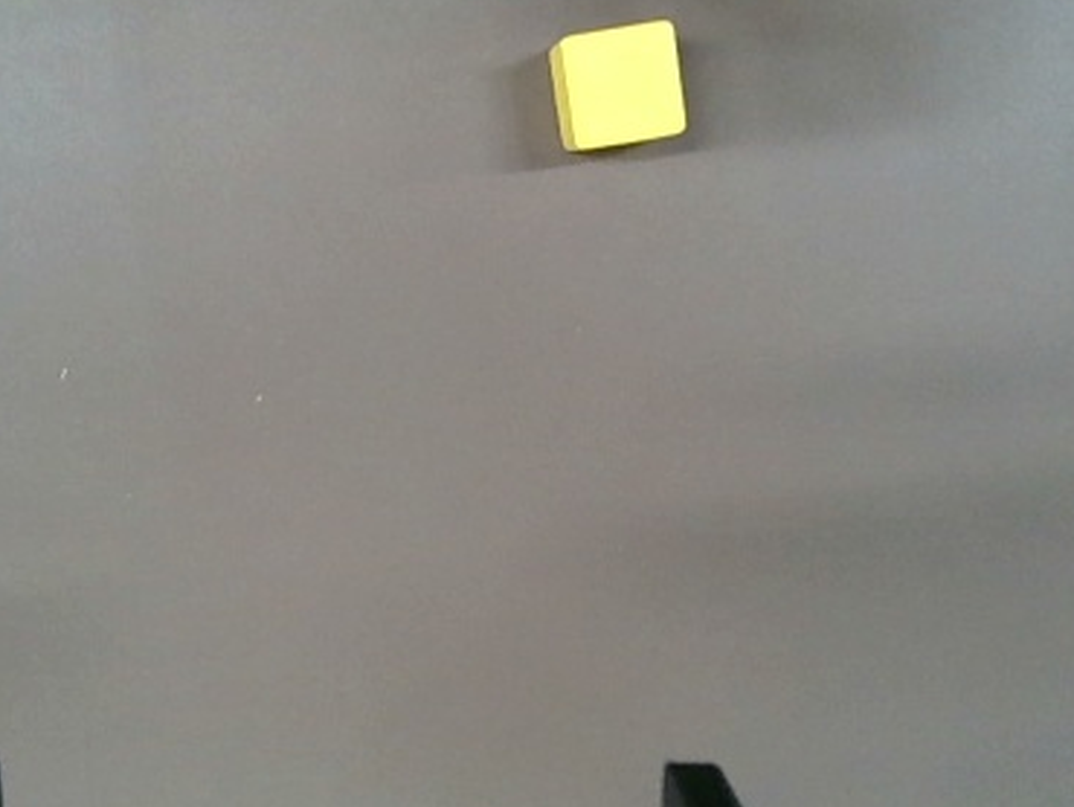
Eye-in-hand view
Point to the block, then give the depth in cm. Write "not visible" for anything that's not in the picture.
(x=616, y=88), 49.3 cm
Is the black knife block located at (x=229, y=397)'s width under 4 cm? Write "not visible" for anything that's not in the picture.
not visible
